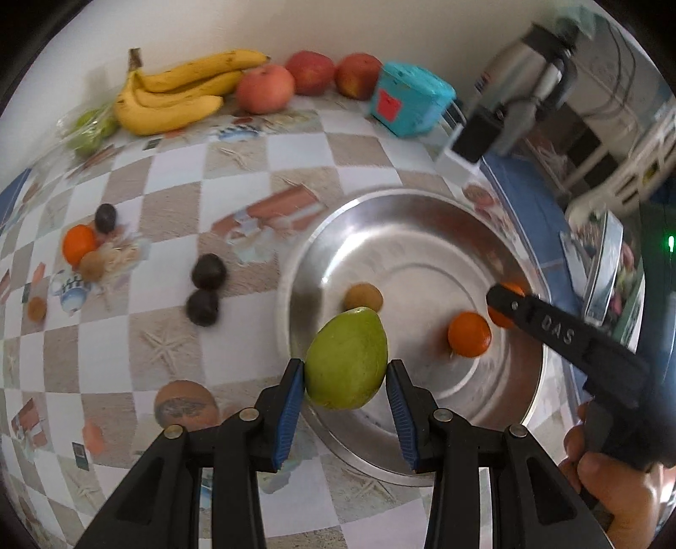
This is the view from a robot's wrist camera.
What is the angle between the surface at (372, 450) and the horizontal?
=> 61 deg
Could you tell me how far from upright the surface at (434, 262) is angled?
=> 85 deg
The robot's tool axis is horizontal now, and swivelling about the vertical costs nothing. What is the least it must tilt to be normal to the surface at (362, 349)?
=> 80 deg
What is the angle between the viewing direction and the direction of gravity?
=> 26 deg
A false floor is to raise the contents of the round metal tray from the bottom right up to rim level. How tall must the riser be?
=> 1.3 inches
